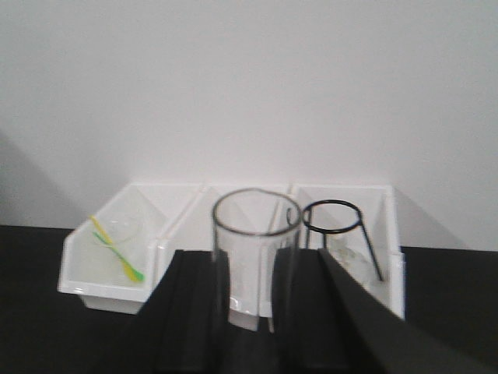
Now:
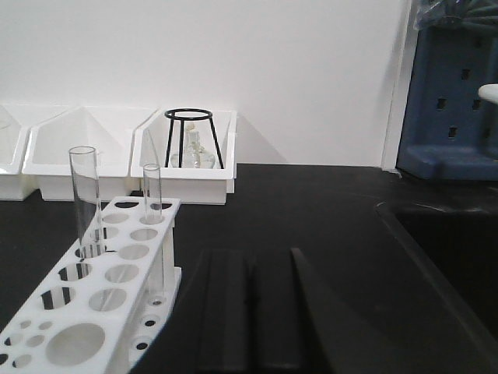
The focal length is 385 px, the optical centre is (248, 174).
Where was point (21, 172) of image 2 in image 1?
hidden
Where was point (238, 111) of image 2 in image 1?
[394, 185]
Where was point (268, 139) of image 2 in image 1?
[437, 218]
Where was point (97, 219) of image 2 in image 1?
out of view
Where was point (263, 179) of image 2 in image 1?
[434, 284]
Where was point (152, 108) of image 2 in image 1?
[285, 185]
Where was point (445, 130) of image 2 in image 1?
out of view
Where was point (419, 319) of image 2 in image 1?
out of view
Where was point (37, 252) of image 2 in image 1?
out of view
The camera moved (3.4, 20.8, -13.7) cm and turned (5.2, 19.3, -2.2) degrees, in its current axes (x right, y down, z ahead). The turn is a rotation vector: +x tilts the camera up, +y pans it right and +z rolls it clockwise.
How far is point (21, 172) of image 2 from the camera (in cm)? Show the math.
In image 1: hidden, so can't triangulate
Depth ≈ 57.2 cm
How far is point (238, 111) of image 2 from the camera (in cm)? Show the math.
In image 1: (394, 185)
Lens distortion: small
Without the rotation = (394, 185) rotated by (-5.2, -19.3, 2.2) degrees = (257, 221)
Parallax in y = 221 − 111 = 110 px
Pixels from centre = 221 − 174 = 47 px
Depth = (focal length × move down − pixels from centre × move ahead) ÷ parallax = (385 × 20.8 − 47 × (-13.7)) ÷ 110 = (8008 − (-643.9)) ÷ 110 = 8651.9 ÷ 110 = 78.7 cm
